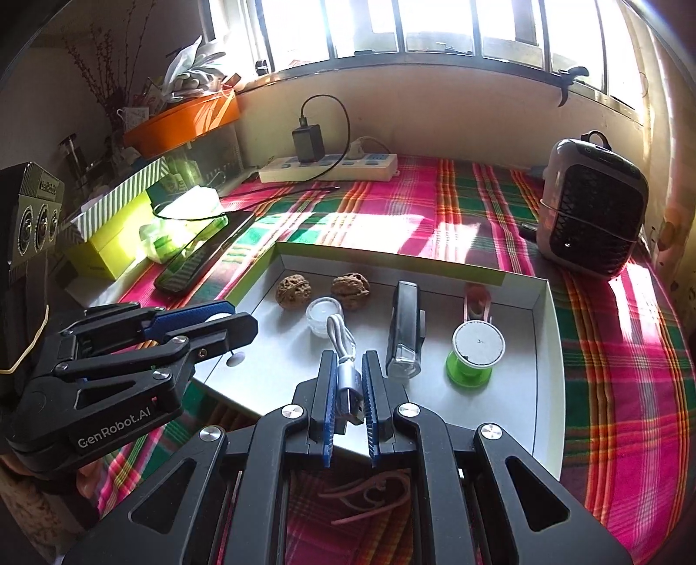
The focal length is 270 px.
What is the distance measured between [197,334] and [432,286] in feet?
0.570

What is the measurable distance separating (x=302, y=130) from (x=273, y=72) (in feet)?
0.708

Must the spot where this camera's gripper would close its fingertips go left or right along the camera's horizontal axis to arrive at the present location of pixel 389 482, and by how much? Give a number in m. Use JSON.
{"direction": "right", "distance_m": 0.021}

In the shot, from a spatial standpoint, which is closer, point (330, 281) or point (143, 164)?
point (330, 281)

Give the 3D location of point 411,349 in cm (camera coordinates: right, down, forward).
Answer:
(3.9, 3.5, 15.5)

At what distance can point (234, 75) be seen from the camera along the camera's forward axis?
1.281 feet

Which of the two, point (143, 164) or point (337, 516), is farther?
point (143, 164)

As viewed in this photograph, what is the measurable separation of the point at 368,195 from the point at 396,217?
79mm

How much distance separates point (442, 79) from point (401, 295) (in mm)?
436

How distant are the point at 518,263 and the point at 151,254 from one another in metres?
0.467

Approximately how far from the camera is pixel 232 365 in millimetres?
193

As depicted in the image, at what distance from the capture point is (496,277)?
0.181m

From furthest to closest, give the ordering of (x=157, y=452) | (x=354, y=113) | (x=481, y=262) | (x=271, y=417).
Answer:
(x=354, y=113) > (x=481, y=262) > (x=157, y=452) > (x=271, y=417)

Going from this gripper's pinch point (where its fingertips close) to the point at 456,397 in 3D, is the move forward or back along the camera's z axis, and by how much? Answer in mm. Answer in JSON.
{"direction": "forward", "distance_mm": 24}

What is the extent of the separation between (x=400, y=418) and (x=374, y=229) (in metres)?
0.248

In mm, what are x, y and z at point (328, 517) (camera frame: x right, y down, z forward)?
(-10, 129, 112)

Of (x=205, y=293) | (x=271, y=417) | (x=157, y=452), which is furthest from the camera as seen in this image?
(x=205, y=293)

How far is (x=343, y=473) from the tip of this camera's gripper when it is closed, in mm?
70

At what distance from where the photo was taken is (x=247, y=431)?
0.073 m

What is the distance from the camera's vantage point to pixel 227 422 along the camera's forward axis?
16.1 centimetres

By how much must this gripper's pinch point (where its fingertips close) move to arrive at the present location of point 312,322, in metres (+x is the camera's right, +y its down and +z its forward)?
(-0.025, -0.014, 0.064)

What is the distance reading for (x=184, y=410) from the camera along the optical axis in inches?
6.67

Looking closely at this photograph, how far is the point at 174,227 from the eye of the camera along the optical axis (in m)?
0.318

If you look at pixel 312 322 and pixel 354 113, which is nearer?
pixel 312 322

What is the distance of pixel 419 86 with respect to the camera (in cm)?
36.9

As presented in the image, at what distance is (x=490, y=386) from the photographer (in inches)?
6.00

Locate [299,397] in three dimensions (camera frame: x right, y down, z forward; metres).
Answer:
(-0.016, 0.038, 0.090)
